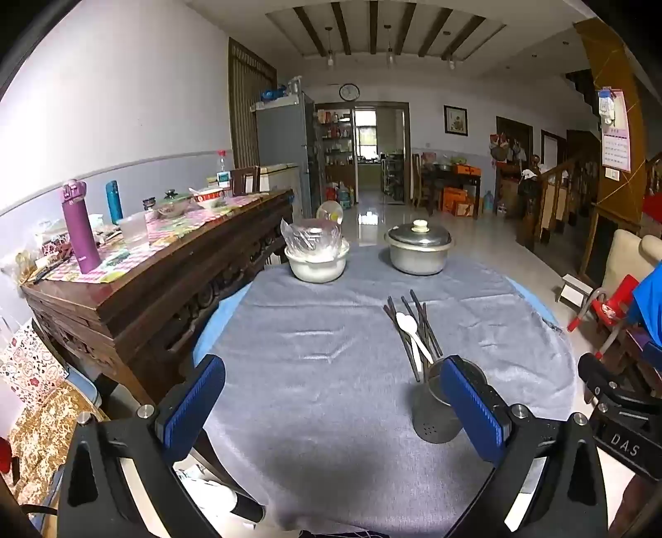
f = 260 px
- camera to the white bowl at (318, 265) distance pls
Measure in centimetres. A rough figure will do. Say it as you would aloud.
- Sixty-five centimetres.
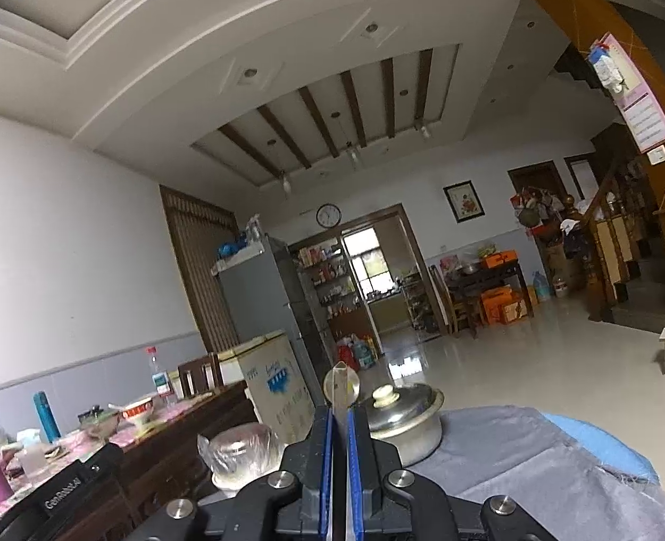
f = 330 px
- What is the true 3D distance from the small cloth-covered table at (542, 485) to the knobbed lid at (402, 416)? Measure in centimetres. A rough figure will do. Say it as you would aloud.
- Twenty-eight centimetres.
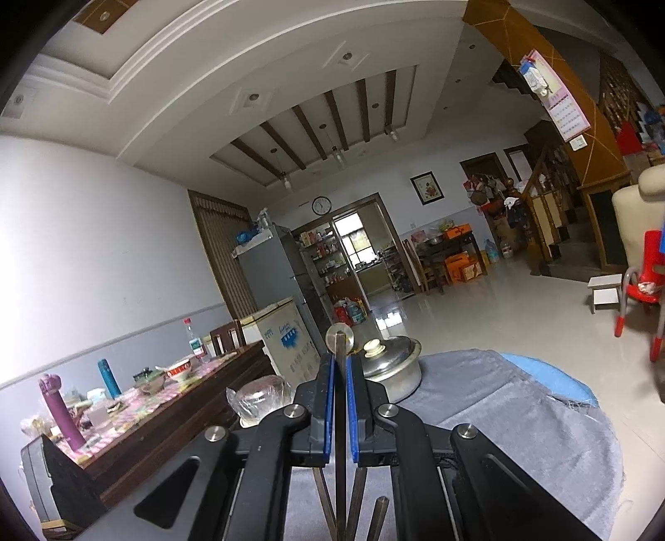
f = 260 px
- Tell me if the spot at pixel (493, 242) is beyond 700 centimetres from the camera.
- No.
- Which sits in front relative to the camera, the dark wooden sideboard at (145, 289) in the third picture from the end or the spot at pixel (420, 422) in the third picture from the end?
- The spot at pixel (420, 422) in the third picture from the end.
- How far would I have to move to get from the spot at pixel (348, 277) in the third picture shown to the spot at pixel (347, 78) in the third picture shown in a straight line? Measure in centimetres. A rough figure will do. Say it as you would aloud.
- Three hundred forty-nine centimetres.
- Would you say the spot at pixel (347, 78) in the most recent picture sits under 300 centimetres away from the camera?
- Yes.
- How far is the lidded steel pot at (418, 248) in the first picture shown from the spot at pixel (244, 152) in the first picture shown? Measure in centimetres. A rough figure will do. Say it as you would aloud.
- Two hundred sixty-four centimetres.
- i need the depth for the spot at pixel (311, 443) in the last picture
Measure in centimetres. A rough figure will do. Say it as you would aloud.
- Seven centimetres.
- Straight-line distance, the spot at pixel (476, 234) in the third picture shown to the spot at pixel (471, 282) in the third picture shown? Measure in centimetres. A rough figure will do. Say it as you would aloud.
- One hundred twenty-six centimetres.
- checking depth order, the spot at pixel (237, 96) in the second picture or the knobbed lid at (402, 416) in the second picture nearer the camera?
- The knobbed lid at (402, 416) in the second picture.
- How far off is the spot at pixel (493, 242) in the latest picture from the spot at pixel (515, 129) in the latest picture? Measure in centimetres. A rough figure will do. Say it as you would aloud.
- Two hundred eighty-four centimetres.
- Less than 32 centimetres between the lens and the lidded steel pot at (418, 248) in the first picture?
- No.
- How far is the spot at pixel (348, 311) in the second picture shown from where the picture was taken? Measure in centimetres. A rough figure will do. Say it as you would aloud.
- Four hundred eighty-three centimetres.
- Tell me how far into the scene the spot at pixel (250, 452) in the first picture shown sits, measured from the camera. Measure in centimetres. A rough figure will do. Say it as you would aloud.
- Twenty-eight centimetres.
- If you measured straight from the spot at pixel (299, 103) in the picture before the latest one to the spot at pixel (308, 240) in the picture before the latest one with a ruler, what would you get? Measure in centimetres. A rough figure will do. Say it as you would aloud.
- Two hundred forty-two centimetres.
